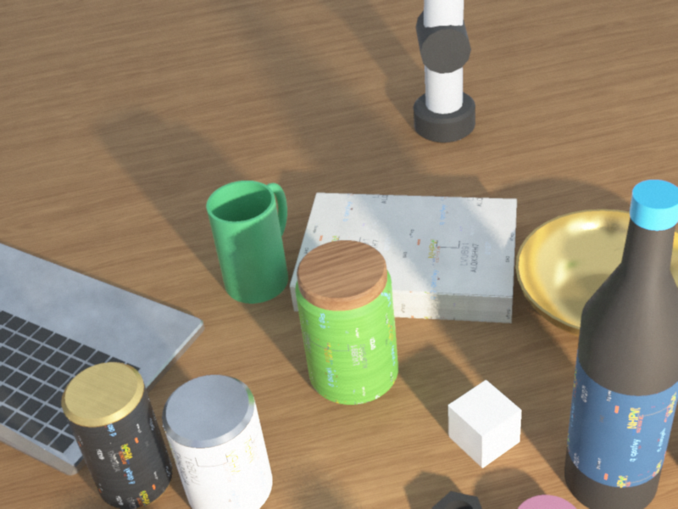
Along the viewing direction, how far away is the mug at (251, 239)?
It's roughly 94.2 centimeters from the lens.

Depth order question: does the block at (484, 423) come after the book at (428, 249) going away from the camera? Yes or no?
no

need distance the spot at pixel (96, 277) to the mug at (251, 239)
Roughly 21.4 centimeters.

